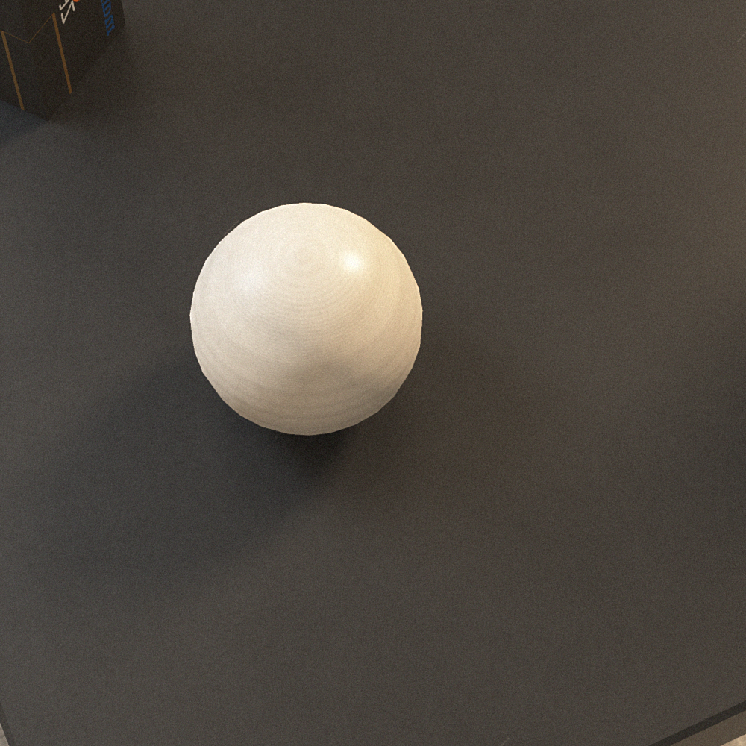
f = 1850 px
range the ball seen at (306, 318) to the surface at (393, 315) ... 1.0 inches
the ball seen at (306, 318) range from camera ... 19.7 inches
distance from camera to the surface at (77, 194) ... 23.5 inches
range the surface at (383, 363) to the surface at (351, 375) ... 0.4 inches
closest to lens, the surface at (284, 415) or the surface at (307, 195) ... the surface at (284, 415)
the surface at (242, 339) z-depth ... 19.9 inches
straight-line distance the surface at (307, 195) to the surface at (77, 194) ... 2.9 inches
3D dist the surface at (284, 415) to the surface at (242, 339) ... 1.0 inches
